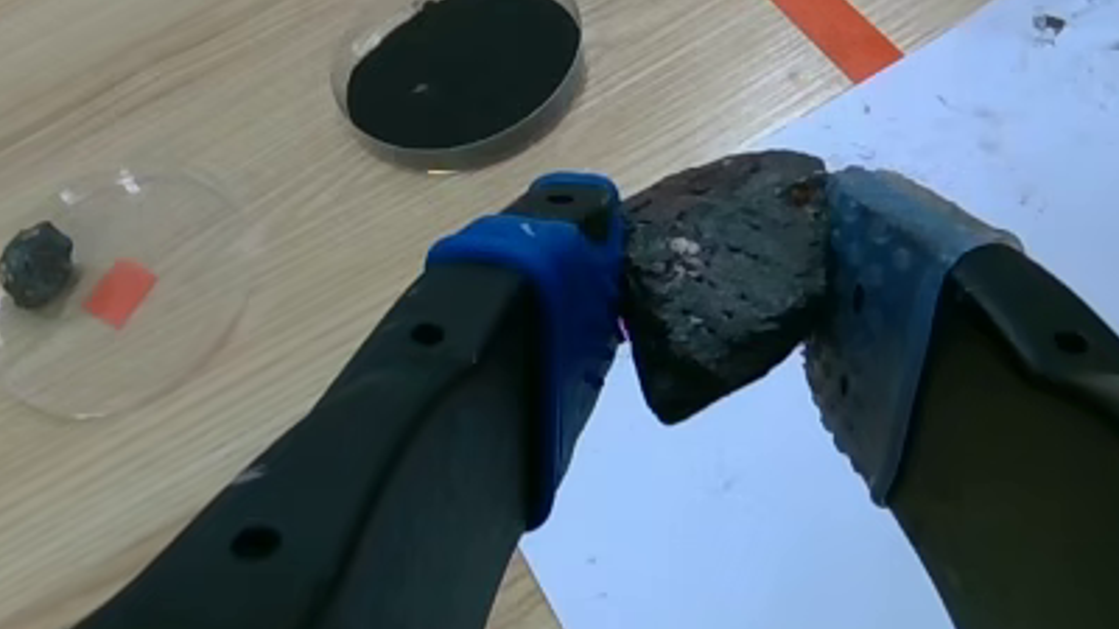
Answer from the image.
Question: If you read the photo like a line of Hebrew text, does the dark mineral chunk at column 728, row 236 come after or before the middle?
Answer: before

Question: With columns numbered from the left edge, is the column shift that would bring the dark mineral chunk to the centre positive or negative?
Answer: negative

